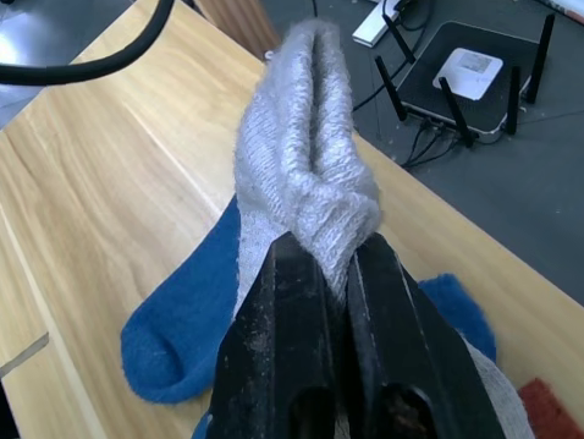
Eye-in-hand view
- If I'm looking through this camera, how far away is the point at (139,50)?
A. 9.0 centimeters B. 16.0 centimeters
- B
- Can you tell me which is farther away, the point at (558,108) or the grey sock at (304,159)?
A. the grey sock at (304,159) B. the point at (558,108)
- B
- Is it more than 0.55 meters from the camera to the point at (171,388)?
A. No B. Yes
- A
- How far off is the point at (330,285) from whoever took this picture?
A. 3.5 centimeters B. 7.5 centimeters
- B
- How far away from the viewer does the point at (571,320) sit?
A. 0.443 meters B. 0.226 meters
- B
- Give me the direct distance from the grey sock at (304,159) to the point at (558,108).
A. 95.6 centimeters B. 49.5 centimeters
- A
